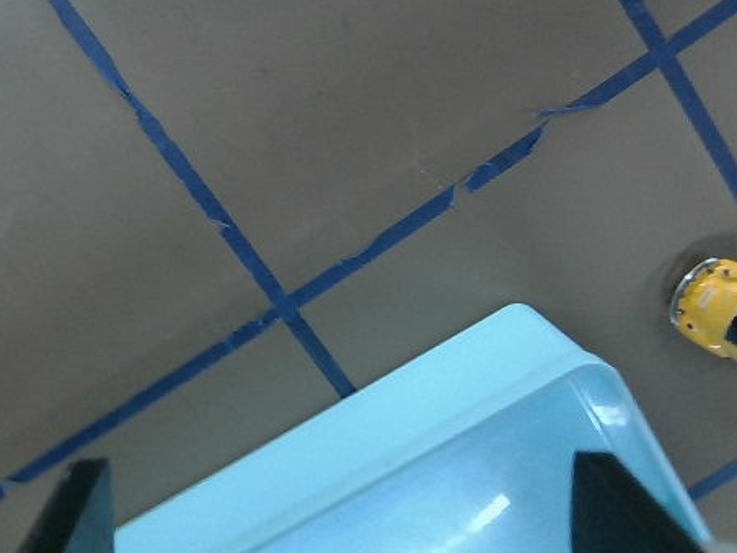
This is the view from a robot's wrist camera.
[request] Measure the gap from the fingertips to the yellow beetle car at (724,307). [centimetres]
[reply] About 31.7 centimetres from the yellow beetle car at (724,307).
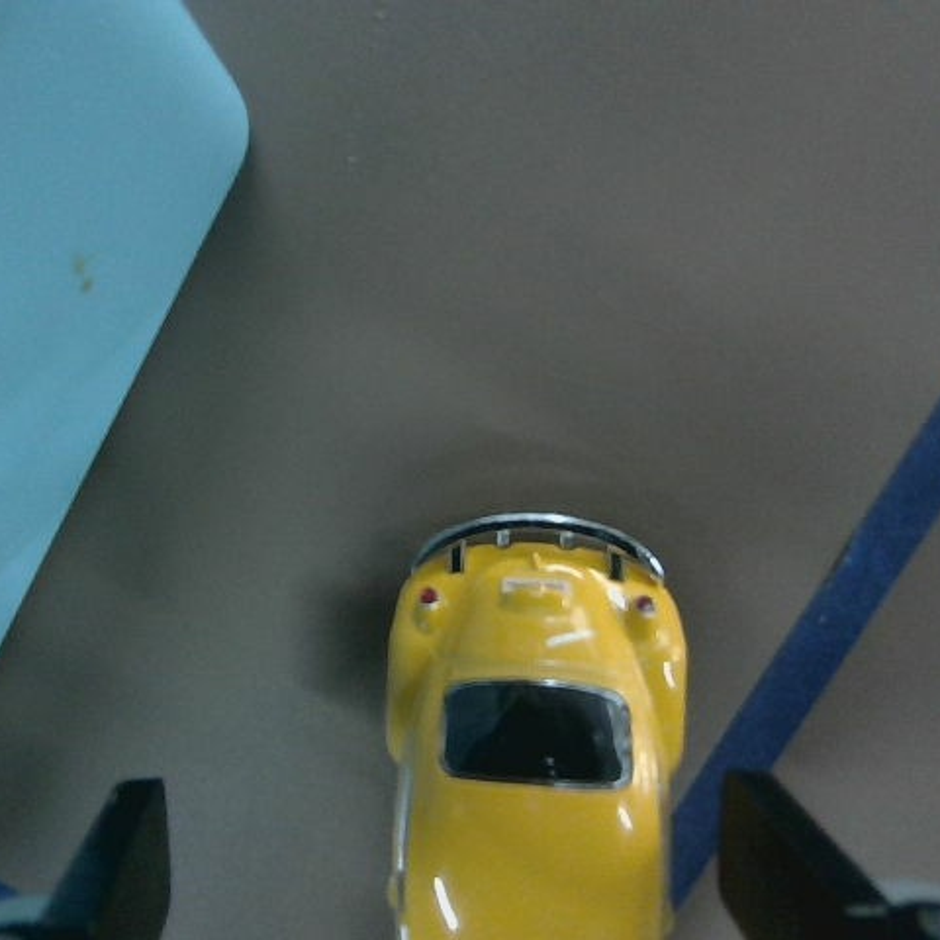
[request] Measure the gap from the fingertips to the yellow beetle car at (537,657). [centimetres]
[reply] About 4.2 centimetres from the yellow beetle car at (537,657).
